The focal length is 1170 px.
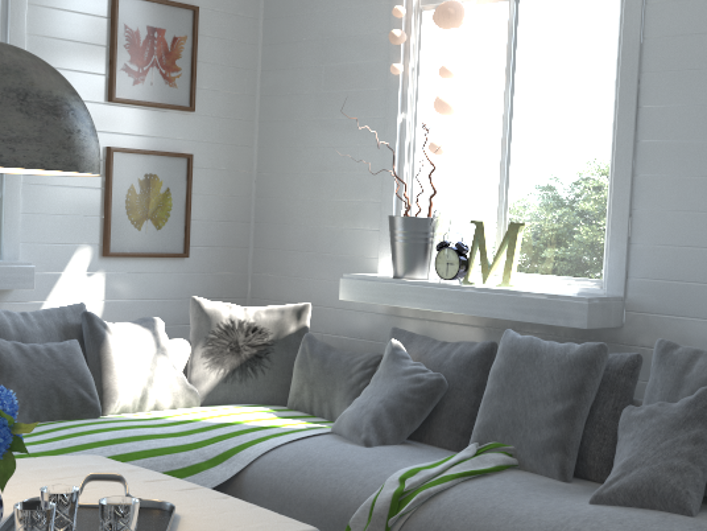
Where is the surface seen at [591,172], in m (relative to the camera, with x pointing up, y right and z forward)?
(0.42, 1.09, 5.38)

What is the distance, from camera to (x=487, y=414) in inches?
191

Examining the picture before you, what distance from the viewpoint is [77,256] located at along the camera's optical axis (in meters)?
6.06

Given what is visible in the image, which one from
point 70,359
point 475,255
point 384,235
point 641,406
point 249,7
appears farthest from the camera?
point 249,7

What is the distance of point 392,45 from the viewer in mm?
6129

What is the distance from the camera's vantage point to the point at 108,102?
614 cm

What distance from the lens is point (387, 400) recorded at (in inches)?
202

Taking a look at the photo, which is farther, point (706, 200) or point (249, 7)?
point (249, 7)

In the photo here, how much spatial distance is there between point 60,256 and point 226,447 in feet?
5.16

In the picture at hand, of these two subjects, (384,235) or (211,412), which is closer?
(211,412)

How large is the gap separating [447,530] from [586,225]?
6.06 feet

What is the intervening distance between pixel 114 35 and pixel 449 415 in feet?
8.78

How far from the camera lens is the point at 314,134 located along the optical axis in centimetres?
655

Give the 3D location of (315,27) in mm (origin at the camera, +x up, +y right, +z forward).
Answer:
(1326, -211, 6544)

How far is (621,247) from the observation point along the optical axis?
17.0 feet

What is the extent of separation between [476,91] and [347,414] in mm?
1778

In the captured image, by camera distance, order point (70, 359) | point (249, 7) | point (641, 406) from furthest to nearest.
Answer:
point (249, 7)
point (70, 359)
point (641, 406)

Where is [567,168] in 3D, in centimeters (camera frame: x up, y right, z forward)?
(45, 99, 547)

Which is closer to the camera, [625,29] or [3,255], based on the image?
[625,29]

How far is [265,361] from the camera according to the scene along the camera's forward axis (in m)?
6.00

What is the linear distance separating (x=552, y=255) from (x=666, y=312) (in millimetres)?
684

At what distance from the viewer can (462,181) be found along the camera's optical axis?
590cm

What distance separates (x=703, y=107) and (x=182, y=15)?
9.56ft
